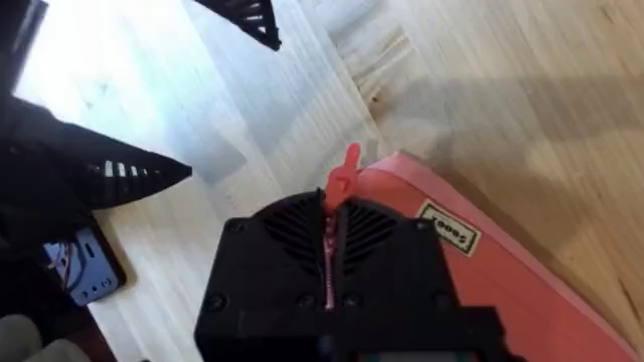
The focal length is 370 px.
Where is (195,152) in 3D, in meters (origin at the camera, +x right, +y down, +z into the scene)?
(-0.111, -0.020, 0.313)

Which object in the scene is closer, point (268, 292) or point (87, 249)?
point (268, 292)

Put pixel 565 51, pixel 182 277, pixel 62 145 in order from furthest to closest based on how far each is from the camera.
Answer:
pixel 182 277, pixel 565 51, pixel 62 145

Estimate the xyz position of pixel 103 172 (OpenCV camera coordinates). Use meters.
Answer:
(-0.125, -0.002, 0.206)

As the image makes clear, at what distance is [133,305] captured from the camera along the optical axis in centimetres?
36.9

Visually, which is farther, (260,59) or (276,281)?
(260,59)

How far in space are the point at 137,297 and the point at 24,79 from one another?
0.239m

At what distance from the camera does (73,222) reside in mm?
355

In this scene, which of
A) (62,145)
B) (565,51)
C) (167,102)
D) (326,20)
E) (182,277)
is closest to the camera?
(62,145)

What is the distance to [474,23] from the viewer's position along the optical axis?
0.233 m

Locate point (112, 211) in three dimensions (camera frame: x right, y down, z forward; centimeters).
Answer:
(-20.6, 3.5, 35.5)

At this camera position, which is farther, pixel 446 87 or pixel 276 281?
pixel 446 87

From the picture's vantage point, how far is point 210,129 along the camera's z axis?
0.999ft

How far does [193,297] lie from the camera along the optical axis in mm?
343

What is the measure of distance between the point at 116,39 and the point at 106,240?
0.191 m

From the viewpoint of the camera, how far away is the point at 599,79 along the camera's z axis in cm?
21.8

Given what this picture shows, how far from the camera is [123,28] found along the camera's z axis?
311 millimetres

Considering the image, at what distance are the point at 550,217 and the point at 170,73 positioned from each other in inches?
12.00

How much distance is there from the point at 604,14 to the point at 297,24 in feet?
0.622

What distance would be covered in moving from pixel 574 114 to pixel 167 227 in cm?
32.9

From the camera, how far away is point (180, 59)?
0.301 meters

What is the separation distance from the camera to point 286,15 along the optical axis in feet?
0.877

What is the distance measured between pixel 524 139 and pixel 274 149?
0.177m
